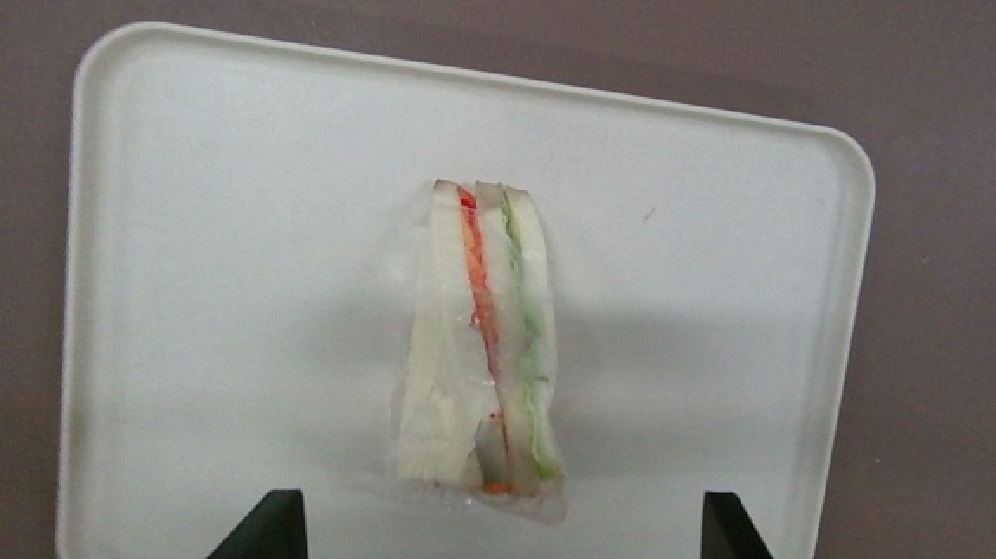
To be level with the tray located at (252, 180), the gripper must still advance 0.147 m.
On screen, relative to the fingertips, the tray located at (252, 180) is higher.
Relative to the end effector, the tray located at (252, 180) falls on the left.
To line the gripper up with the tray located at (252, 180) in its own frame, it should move 0.122 m left and 0.076 m up.
